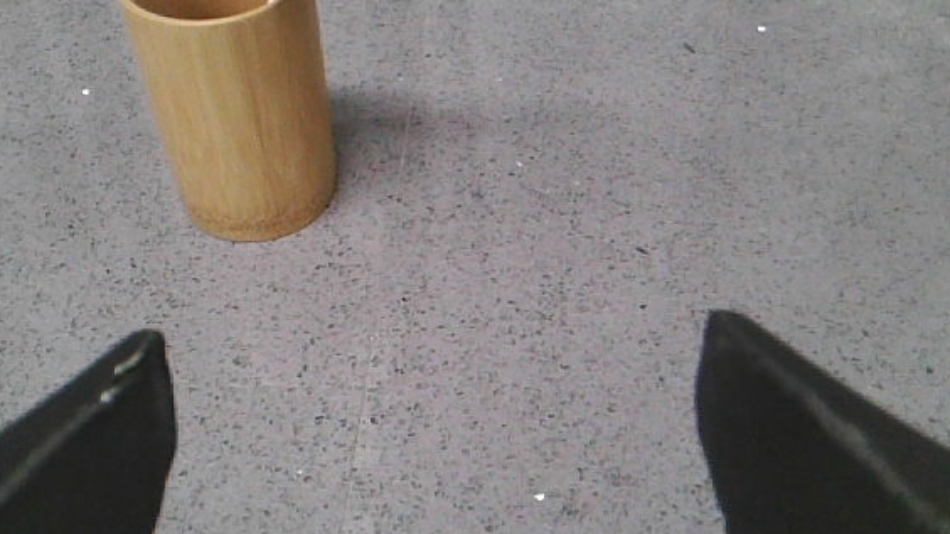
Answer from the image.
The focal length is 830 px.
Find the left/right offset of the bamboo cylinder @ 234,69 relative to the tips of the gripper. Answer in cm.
Left 8.0 centimetres.
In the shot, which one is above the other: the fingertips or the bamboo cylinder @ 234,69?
The bamboo cylinder @ 234,69.
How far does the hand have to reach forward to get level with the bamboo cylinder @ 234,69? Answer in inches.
8.5 inches.
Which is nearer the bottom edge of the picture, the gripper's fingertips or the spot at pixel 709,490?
The spot at pixel 709,490.
